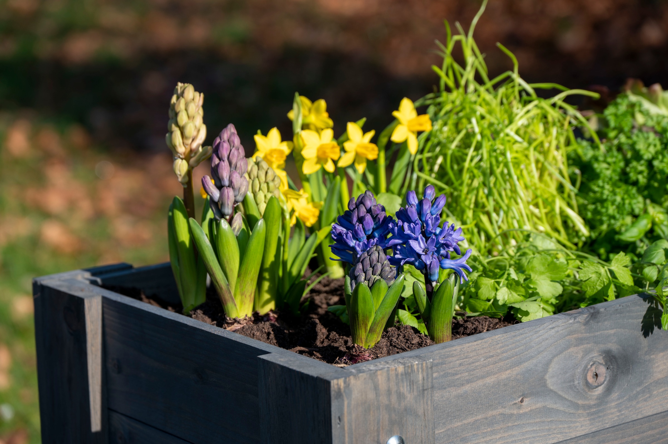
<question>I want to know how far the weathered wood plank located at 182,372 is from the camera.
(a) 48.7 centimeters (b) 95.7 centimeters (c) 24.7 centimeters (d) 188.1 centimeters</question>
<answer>b</answer>
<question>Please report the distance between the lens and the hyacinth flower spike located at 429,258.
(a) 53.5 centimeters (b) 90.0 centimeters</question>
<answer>b</answer>
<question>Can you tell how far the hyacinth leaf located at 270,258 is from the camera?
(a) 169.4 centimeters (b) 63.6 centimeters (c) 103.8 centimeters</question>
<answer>c</answer>
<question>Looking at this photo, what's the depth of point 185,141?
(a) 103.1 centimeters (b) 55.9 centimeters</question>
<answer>a</answer>
